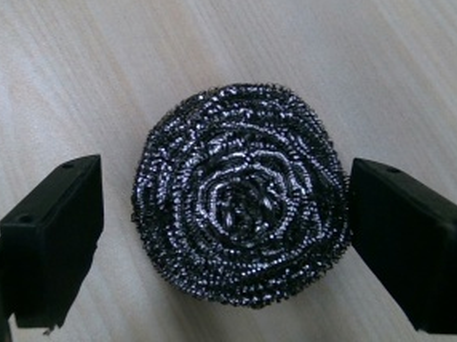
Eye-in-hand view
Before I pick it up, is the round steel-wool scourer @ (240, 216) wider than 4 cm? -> Yes
